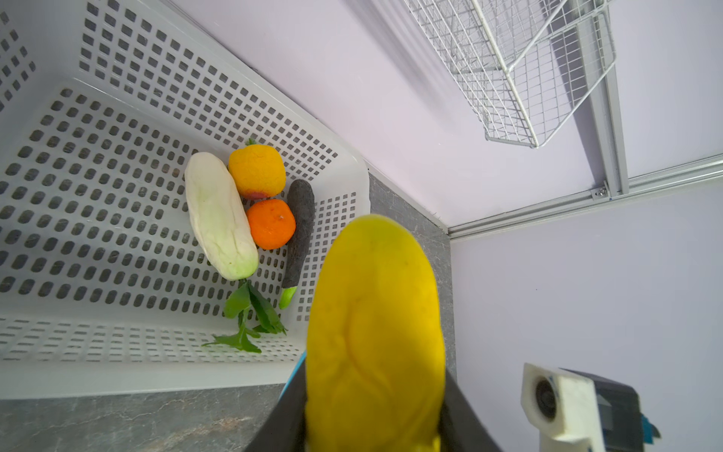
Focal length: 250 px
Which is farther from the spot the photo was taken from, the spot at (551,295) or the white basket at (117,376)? The spot at (551,295)
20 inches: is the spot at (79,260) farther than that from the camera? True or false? False
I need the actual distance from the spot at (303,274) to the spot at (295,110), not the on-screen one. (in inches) ~7.7 inches
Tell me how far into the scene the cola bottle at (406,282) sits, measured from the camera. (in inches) I can't spot any cola bottle.
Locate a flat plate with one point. I don't see a flat plate.
